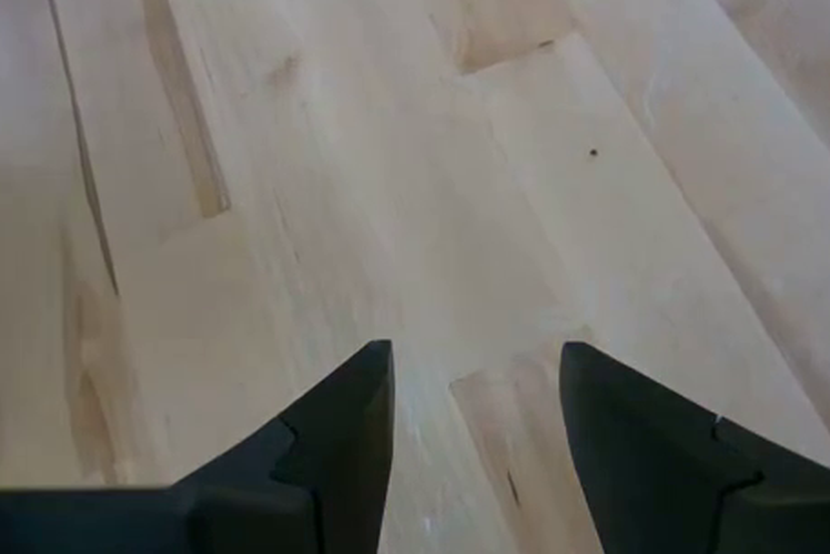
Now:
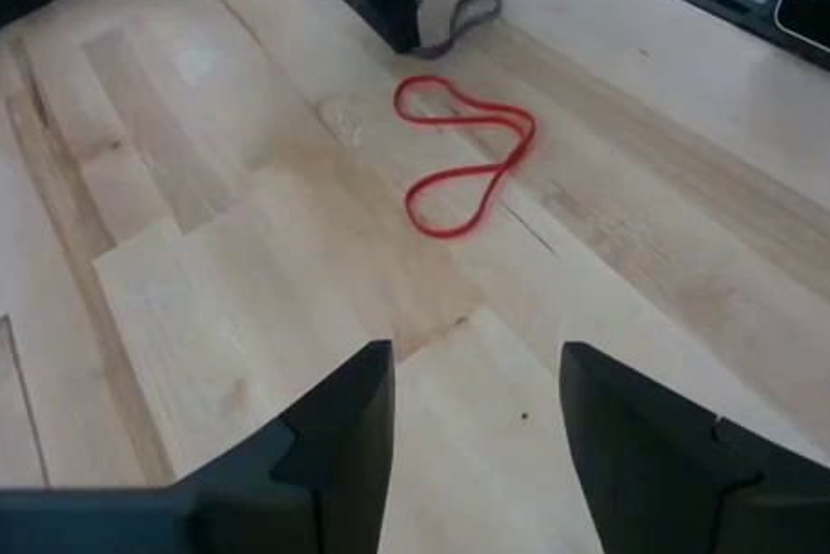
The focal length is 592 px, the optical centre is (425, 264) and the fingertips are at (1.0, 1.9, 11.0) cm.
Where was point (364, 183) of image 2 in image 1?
out of view
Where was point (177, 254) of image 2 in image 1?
out of view
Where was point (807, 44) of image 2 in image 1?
out of view
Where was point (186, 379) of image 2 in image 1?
[231, 45]
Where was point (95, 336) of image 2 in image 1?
out of view
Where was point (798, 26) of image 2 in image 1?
out of view
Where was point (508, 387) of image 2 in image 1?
[584, 121]
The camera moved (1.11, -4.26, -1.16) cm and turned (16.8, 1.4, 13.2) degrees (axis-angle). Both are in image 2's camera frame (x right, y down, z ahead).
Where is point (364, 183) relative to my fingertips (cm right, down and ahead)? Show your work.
In image 1: out of view, so can't triangulate
Depth: about 27.6 cm
Right of the camera = (x - centre x) * depth / focal length = (364 - 425) * 27.6 / 592 = -2.8 cm
Down from the camera = (y - centre y) * depth / focal length = (183 - 264) * 27.6 / 592 = -3.8 cm
Offset = (right, down, depth) - fingertips = (-2.8, -3.8, 27.6) - (1.0, 1.9, 11.0) = (-3.8, -5.7, 16.6) cm
Would closing now pinch that exact spot? no
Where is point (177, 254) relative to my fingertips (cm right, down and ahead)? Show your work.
In image 1: out of view, so can't triangulate
Depth: about 27.4 cm
Right of the camera = (x - centre x) * depth / focal length = (177 - 425) * 27.4 / 592 = -11.5 cm
Down from the camera = (y - centre y) * depth / focal length = (254 - 264) * 27.4 / 592 = -0.5 cm
Offset = (right, down, depth) - fingertips = (-11.5, -0.5, 27.4) - (1.0, 1.9, 11.0) = (-12.5, -2.4, 16.4) cm
Would closing now pinch that exact spot? no
